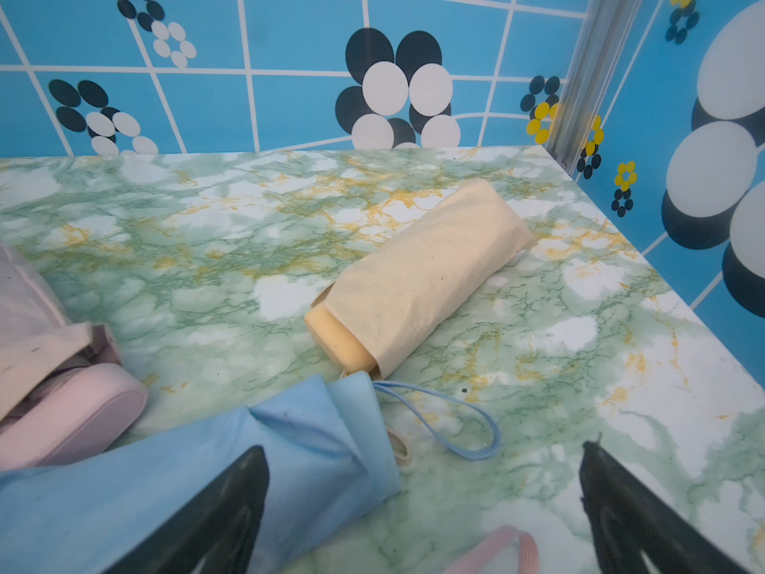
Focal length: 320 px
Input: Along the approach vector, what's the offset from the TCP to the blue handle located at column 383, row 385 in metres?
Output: 0.079 m
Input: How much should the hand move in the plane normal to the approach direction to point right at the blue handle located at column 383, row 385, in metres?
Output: 0.020 m left, then 0.046 m down
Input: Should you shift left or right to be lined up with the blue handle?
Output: Left
